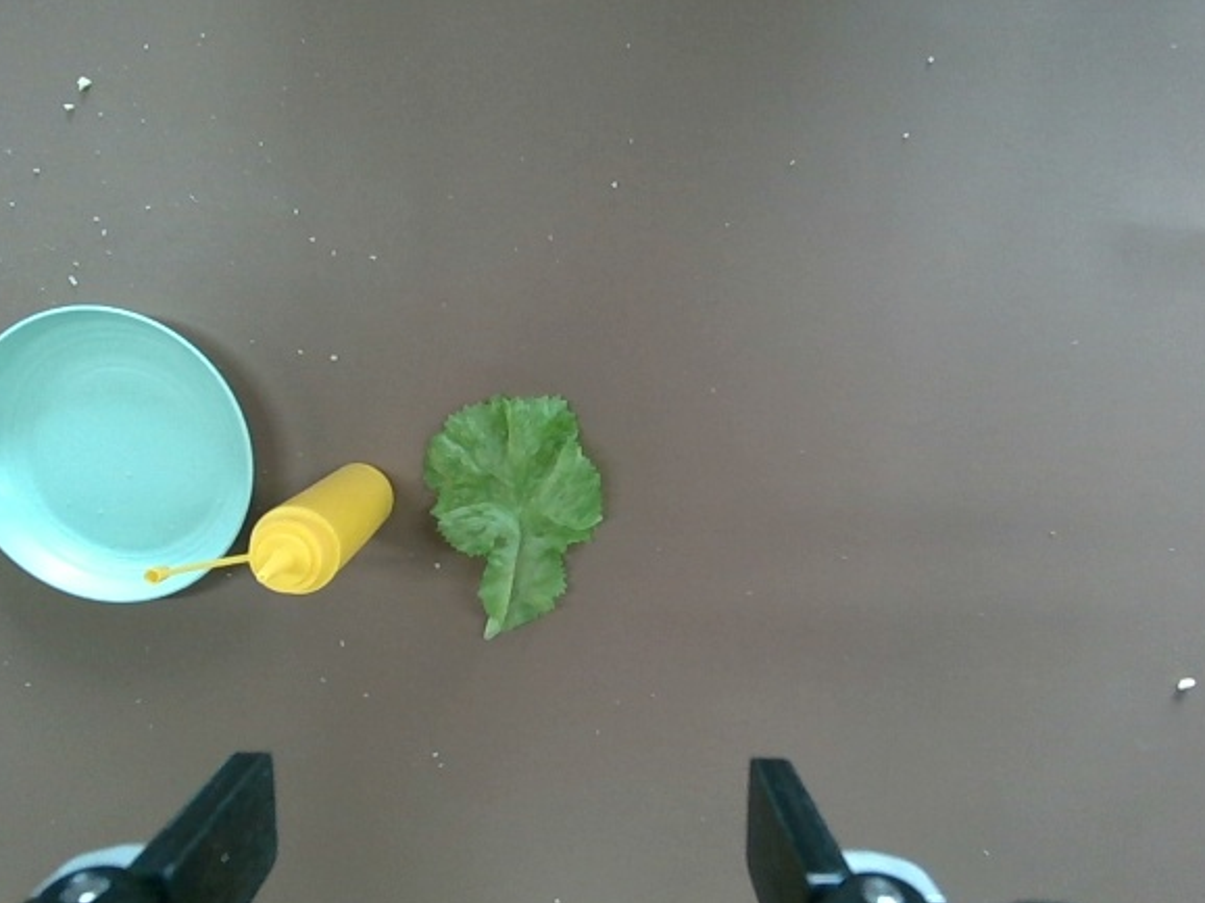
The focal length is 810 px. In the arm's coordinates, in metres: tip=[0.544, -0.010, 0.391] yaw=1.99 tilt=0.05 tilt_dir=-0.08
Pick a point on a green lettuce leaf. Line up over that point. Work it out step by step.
Green lettuce leaf: at (513, 480)
Going straight down, the gripper lands at: (565, 479)
Error right in the picture ≈ -0.035 m
Error up in the picture ≈ -0.001 m
Picture right, in the arm's axes = (cos(yaw), sin(yaw)) = (cos(1.99), sin(1.99)) = (-0.407, 0.913)
Picture up, in the arm's axes = (-sin(yaw), cos(yaw)) = (-0.913, -0.407)
Move = error right × picture right + error up × picture up = -0.035 × (-0.407, 0.913) + (-0.001) × (-0.913, -0.407) = (0.015, -0.032) m
New position = tip + move = (0.544, -0.010) + (0.015, -0.032) = (0.559, -0.042) m
Length of the move = √(0.015² + (-0.032)²) = 0.035 m
Already lined up (within 0.02 m)? 0.035 ≥ 0.02, so no
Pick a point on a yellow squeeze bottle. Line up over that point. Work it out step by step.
Yellow squeeze bottle: at (313, 532)
Going straight down, the gripper lands at: (565, 479)
Error right in the picture ≈ -0.126 m
Error up in the picture ≈ -0.004 m
Picture right, in the arm's axes = (cos(yaw), sin(yaw)) = (cos(1.99), sin(1.99)) = (-0.407, 0.913)
Picture up, in the arm's axes = (-sin(yaw), cos(yaw)) = (-0.913, -0.407)
Move = error right × picture right + error up × picture up = -0.126 × (-0.407, 0.913) + (-0.004) × (-0.913, -0.407) = (0.055, -0.113) m
New position = tip + move = (0.544, -0.010) + (0.055, -0.113) = (0.599, -0.123) m
Length of the move = √(0.055² + (-0.113)²) = 0.126 m
Already lined up (within 0.02 m)? 0.126 ≥ 0.02, so no
